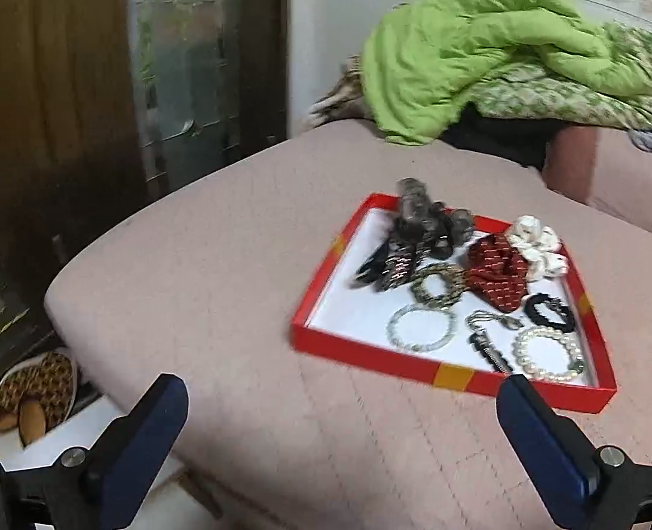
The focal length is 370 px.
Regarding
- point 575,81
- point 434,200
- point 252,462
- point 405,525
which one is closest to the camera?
point 405,525

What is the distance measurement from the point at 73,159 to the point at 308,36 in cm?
87.8

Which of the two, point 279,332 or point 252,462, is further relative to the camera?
point 279,332

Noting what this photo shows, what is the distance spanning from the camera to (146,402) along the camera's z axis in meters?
0.085

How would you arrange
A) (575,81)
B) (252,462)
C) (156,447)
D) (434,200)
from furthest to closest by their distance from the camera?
(575,81) > (434,200) > (252,462) > (156,447)

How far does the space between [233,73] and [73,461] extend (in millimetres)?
1129

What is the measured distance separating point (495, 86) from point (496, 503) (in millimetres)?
819

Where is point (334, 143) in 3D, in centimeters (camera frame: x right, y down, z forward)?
(1.6, -25.7, 74.7)

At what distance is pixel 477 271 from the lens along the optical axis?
0.329 meters

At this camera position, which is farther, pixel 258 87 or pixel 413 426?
pixel 258 87

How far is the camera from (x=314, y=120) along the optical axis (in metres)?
0.898

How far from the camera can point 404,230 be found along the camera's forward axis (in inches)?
14.59

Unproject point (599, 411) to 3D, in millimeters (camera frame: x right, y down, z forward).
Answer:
(217, 117, 217)

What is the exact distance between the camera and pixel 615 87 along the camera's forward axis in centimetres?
53.6

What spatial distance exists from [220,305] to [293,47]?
3.566ft

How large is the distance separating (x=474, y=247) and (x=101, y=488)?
14.42 inches

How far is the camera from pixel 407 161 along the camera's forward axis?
0.675 meters

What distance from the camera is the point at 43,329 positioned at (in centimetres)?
67.4

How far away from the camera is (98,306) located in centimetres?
33.3

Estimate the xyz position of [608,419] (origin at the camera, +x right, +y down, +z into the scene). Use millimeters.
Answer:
(230, 126, 215)

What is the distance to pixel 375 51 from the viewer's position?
0.795m

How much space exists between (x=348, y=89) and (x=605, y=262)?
2.300 ft

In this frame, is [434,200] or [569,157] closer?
[434,200]
